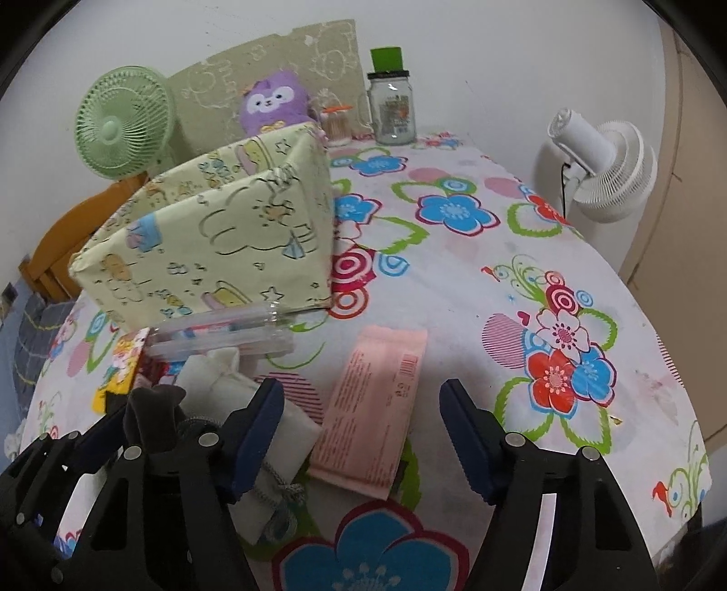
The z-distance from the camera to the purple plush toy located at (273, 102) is 0.376 metres.
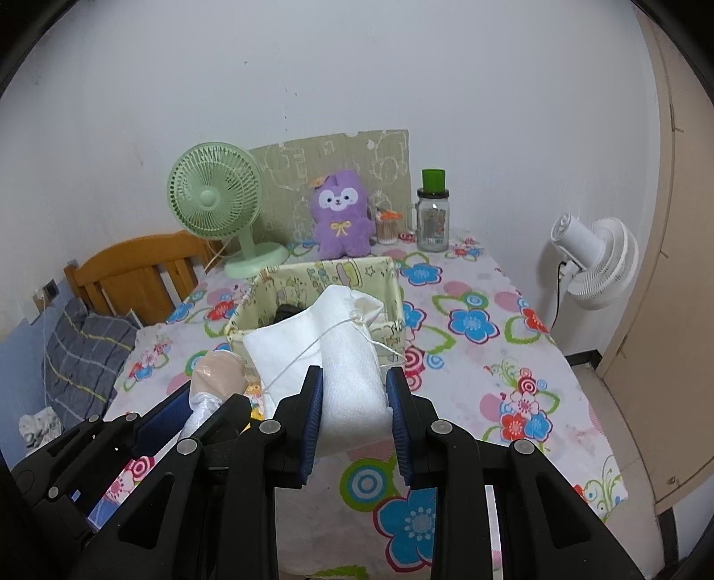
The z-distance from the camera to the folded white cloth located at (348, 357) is 0.120 metres.
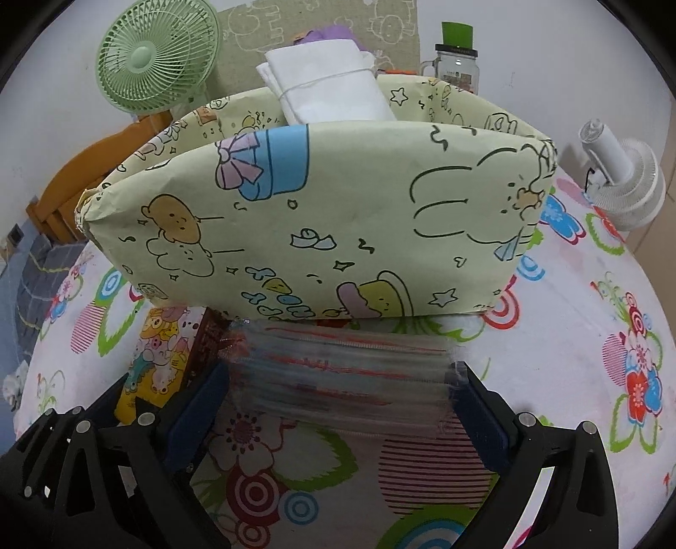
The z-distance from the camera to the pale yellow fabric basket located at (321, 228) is 0.080 metres.
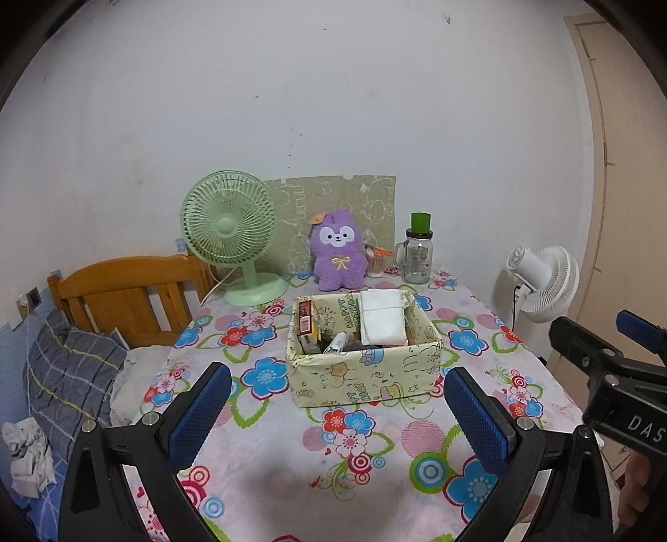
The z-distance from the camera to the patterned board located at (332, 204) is 0.701 metres.
